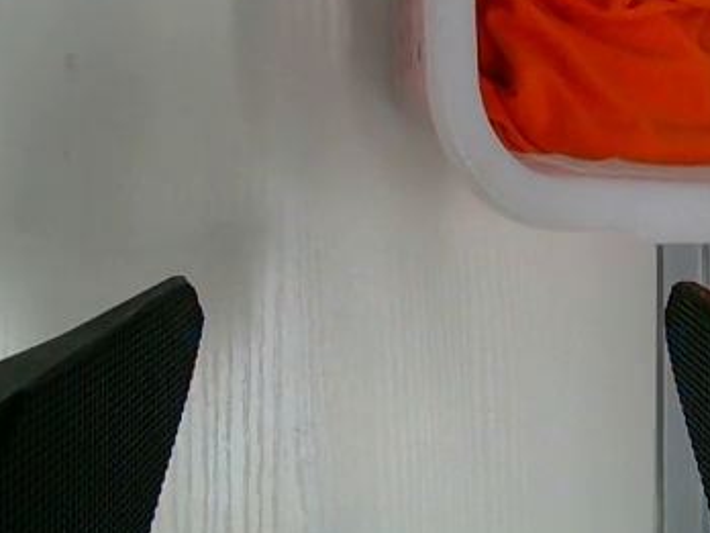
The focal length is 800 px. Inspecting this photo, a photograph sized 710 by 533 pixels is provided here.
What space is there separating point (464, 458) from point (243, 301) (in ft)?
0.351

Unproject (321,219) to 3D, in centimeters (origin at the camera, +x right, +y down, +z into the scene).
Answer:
(-1.2, -1.7, 28.5)

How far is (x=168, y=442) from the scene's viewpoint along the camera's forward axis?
140 millimetres

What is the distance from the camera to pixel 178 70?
0.265 meters

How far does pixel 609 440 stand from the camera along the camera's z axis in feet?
1.107

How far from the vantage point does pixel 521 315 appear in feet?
1.042

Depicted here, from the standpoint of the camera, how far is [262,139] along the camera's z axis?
276 mm

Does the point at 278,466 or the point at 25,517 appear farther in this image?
the point at 278,466

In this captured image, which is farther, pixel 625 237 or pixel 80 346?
pixel 625 237

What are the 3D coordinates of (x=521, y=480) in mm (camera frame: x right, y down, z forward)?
(67, 86, 323)

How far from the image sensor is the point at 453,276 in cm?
30.6

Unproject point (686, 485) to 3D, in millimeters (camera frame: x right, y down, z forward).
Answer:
(150, 99, 355)

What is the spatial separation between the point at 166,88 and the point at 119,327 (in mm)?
159

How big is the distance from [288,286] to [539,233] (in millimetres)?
106

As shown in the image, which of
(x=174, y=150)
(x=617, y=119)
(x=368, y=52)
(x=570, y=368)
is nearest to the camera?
(x=617, y=119)

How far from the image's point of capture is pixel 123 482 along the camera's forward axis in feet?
0.401

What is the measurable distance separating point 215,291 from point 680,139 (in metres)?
0.163

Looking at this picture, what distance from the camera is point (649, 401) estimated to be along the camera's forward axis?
13.58 inches

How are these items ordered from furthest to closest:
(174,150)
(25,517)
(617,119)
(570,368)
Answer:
(570,368), (174,150), (617,119), (25,517)

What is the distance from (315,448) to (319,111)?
0.119 meters

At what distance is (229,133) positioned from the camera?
0.272m

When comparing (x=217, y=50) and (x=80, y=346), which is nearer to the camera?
(x=80, y=346)

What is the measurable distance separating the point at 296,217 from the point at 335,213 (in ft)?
0.047
